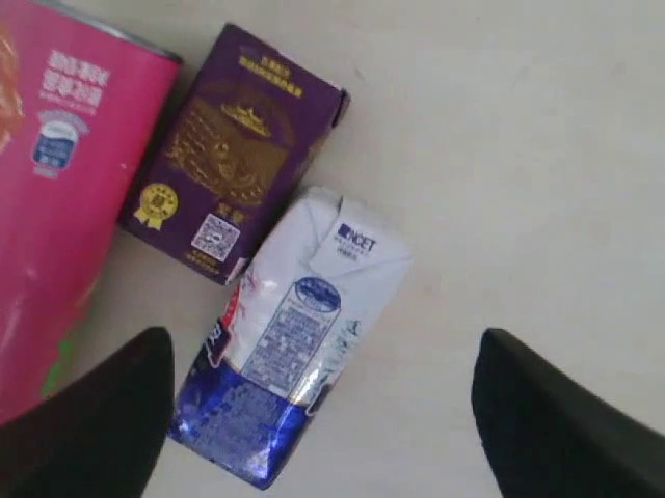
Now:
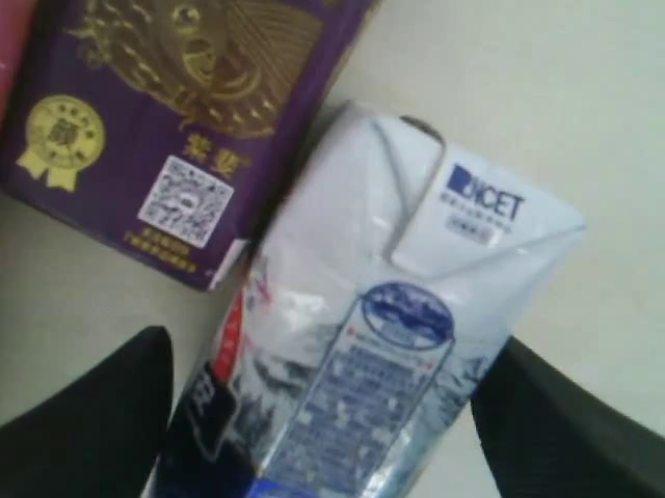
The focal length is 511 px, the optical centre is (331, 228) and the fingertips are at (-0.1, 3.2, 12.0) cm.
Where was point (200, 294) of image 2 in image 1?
[220, 286]
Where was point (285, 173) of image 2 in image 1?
[270, 224]
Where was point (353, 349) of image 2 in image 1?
[290, 308]
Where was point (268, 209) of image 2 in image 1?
[258, 242]
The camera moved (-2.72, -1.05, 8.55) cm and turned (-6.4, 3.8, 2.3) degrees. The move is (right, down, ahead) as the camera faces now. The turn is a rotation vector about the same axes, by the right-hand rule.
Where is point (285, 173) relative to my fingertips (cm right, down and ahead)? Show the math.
In image 1: (270, 224)
Lens distortion: small
Corrected for the turn = (270, 224) rotated by (6.4, -3.8, -2.3) degrees = (233, 169)
Parallax in x = 233 - 285 = -52 px
Pixels from centre = 233 - 331 = -98 px
Depth = (focal length × move right - pixels from centre × move ahead) / parallax = (511 × (-2.72) - (-98) × 8.55) / (-52) = (-1389.92 - (-837.9)) / (-52) = -552.02 / (-52) = 10.6 cm
Right of the camera = (x - centre x) × depth / focal length = (285 - 331) × 10.6 / 511 = -1.0 cm
Down from the camera = (y - centre y) × depth / focal length = (173 - 228) × 10.6 / 511 = -1.1 cm
From the fingertips = (right, down, depth) - fingertips = (-1.0, -1.1, 10.6) - (-0.1, 3.2, 12.0) = (-0.9, -4.3, -1.4) cm
Would the fingertips close on that exact spot? no
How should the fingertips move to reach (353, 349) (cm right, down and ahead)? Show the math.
In image 1: (290, 308)
Lens distortion: small
Corrected for the turn = (290, 308) rotated by (6.4, -3.8, -2.3) degrees = (258, 253)
Parallax in y = 253 - 349 = -96 px
Pixels from centre = 253 - 228 = 25 px
Depth = (focal length × move down - pixels from centre × move ahead) / parallax = (511 × (-1.05) - 25 × 8.55) / (-96) = (-536.55 - 213.75) / (-96) = -750.3 / (-96) = 7.8 cm
Right of the camera = (x - centre x) × depth / focal length = (353 - 331) × 7.8 / 511 = 0.3 cm
Down from the camera = (y - centre y) × depth / focal length = (349 - 228) × 7.8 / 511 = 1.8 cm
From the fingertips = (right, down, depth) - fingertips = (0.3, 1.8, 7.8) - (-0.1, 3.2, 12.0) = (0.4, -1.4, -4.2) cm
Would the fingertips close on that exact spot? no
